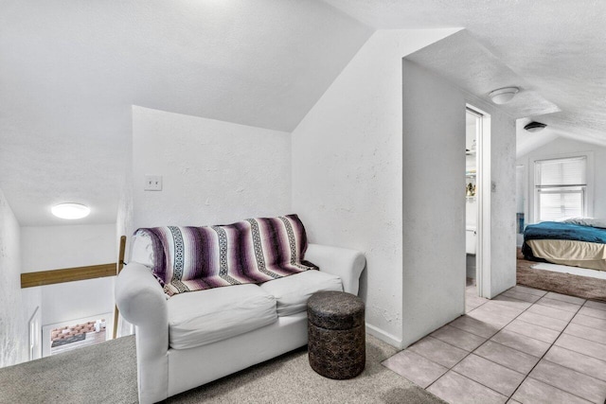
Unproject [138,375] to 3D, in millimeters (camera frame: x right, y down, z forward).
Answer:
(-802, 846, 1365)

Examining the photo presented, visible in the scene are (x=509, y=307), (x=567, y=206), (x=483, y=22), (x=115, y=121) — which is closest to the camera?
(x=483, y=22)

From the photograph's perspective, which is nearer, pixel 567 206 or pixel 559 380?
pixel 559 380

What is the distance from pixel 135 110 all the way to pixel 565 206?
714cm

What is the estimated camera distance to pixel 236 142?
8.45ft

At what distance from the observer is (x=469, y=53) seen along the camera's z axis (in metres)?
1.81

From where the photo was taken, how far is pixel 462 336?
208 centimetres

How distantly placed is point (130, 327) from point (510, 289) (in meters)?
4.03

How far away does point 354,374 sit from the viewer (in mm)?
1593

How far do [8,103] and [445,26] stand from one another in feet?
8.96

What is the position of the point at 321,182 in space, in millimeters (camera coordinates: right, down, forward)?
(169, -182, 2557)

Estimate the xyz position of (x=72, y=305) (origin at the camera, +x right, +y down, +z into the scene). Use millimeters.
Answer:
(-3785, 1694, 4590)

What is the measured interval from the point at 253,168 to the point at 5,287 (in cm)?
256

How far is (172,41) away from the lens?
5.79 ft

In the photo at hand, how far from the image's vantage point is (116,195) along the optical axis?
9.77ft

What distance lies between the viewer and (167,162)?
224 cm

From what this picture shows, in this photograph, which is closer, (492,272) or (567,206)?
(492,272)

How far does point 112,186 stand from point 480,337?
3499mm

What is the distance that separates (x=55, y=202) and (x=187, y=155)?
5.19 ft

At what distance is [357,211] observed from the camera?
2.21 meters

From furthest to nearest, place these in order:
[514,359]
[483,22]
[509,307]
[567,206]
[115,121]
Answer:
[567,206] → [509,307] → [115,121] → [514,359] → [483,22]

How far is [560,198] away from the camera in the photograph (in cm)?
543
